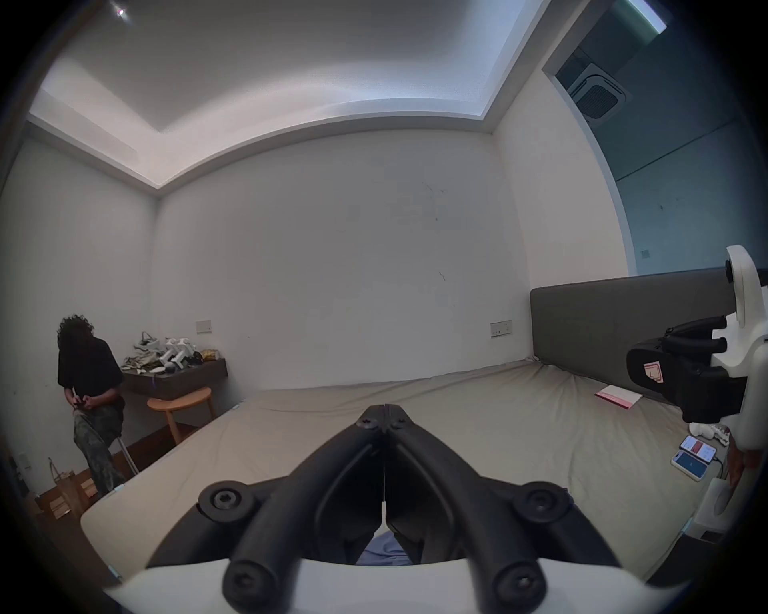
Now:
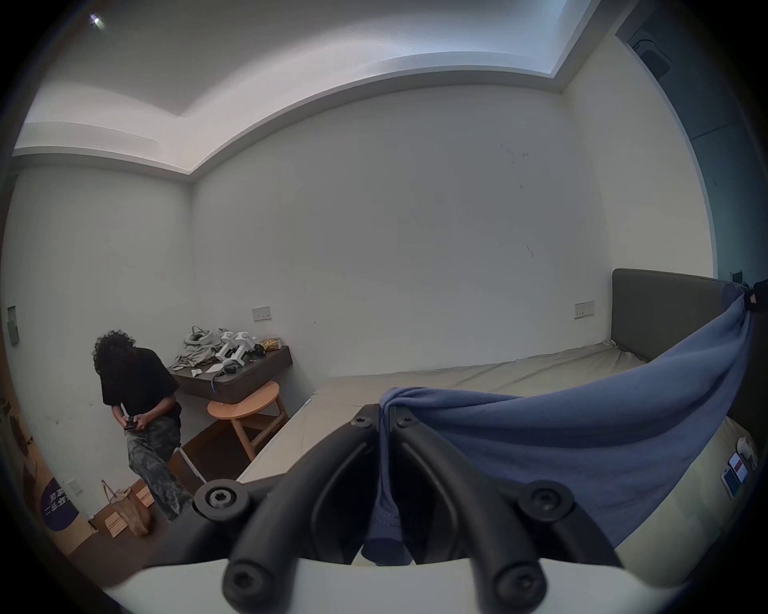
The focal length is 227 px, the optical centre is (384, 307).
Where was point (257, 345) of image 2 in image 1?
[196, 353]
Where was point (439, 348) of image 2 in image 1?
[357, 364]
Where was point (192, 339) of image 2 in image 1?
[141, 344]
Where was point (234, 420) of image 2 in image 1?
[168, 411]
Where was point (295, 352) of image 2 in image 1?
[231, 365]
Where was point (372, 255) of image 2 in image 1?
[300, 278]
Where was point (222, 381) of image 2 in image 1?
[162, 377]
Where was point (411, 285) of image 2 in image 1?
[332, 305]
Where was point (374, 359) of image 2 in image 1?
[298, 373]
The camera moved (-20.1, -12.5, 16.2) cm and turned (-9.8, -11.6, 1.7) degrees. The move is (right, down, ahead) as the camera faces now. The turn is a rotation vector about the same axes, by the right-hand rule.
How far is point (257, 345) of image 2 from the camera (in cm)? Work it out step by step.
Same point in image 1: (196, 353)
Lens distortion: too large to triangulate
Depth by eye ≈ 128.1 cm
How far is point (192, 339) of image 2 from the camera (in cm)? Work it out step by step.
Same point in image 1: (141, 344)
Lens distortion: too large to triangulate
Depth by eye ≈ 134.2 cm
